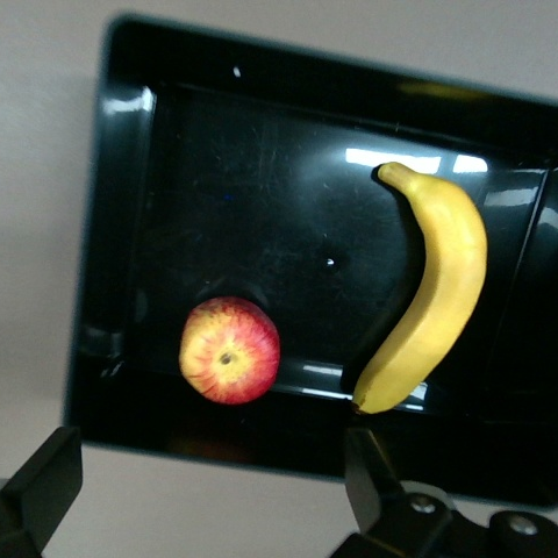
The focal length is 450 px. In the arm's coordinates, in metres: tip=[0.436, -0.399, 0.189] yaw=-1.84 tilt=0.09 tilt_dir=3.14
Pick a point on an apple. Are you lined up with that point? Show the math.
Apple: pixel (229, 353)
Spot straight below the gripper: (221, 344)
Offset right in the picture ≈ 0.005 m
Offset up in the picture ≈ -0.007 m
Picture right, in the arm's axes = (cos(yaw), sin(yaw)) = (cos(-1.84), sin(-1.84)) = (-0.266, -0.964)
Picture up, in the arm's axes = (-sin(yaw), cos(yaw)) = (0.964, -0.266)
Move = offset right × picture right + offset up × picture up = 0.005 × (-0.266, -0.964) + (-0.007) × (0.964, -0.266) = (-0.008, -0.003) m
New position = tip + move = (0.436, -0.399) + (-0.008, -0.003) = (0.428, -0.402) m
Length of the move = √((-0.008)² + (-0.003)²) = 0.009 m
Lined up (within 0.02 m)? 0.009 < 0.02, so yes
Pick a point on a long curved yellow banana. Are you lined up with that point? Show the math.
Long curved yellow banana: pixel (438, 313)
Spot straight below the gripper: (221, 344)
Offset right in the picture ≈ 0.151 m
Offset up in the picture ≈ 0.013 m
Picture right, in the arm's axes = (cos(yaw), sin(yaw)) = (cos(-1.84), sin(-1.84)) = (-0.266, -0.964)
Picture up, in the arm's axes = (-sin(yaw), cos(yaw)) = (0.964, -0.266)
Move = offset right × picture right + offset up × picture up = 0.151 × (-0.266, -0.964) + 0.013 × (0.964, -0.266) = (-0.028, -0.149) m
New position = tip + move = (0.436, -0.399) + (-0.028, -0.149) = (0.408, -0.548) m
Length of the move = √((-0.028)² + (-0.149)²) = 0.152 m
Lined up (within 0.02 m)? 0.152 ≥ 0.02, so no
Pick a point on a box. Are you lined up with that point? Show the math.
Box: pixel (240, 145)
Spot straight below the gripper: (221, 344)
Offset right in the picture ≈ 0.015 m
Offset up in the picture ≈ 0.132 m
Picture right, in the arm's axes = (cos(yaw), sin(yaw)) = (cos(-1.84), sin(-1.84)) = (-0.266, -0.964)
Picture up, in the arm's axes = (-sin(yaw), cos(yaw)) = (0.964, -0.266)
Move = offset right × picture right + offset up × picture up = 0.015 × (-0.266, -0.964) + 0.132 × (0.964, -0.266) = (0.123, -0.050) m
New position = tip + move = (0.436, -0.399) + (0.123, -0.050) = (0.559, -0.449) m
Length of the move = √(0.123² + (-0.050)²) = 0.133 m
Lined up (within 0.02 m)? 0.133 ≥ 0.02, so no
